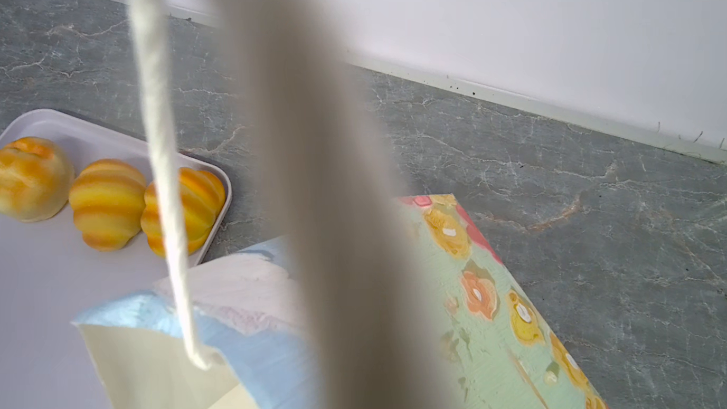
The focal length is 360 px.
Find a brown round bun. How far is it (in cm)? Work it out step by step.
Position in the image: (26, 181)
Endpoints: (15, 218), (38, 137)
Apparent size = sqrt((38 - 15)^2 + (218 - 137)^2) = 84 px
Real size: about 7.9 cm
Depth = focal length * real size / apparent size = 360 * 7.9 / 84 = 33.9 cm
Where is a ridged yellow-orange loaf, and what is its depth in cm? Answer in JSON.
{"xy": [107, 190], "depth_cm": 33.3}
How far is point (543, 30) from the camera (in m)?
0.394
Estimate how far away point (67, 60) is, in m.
0.454
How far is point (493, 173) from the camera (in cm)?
40.7
